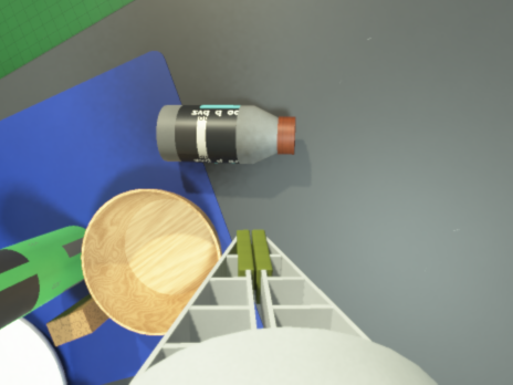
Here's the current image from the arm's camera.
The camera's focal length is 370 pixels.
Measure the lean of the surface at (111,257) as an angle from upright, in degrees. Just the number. 18
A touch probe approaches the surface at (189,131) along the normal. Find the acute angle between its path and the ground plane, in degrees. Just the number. 86
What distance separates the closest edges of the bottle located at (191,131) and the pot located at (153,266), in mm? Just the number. 25
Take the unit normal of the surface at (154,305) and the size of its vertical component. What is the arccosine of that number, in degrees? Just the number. 72
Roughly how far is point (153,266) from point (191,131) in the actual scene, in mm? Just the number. 140
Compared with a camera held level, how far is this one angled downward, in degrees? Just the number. 80
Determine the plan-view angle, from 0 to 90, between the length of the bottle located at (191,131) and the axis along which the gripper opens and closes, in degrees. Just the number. 2
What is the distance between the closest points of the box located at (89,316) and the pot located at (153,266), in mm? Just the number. 5
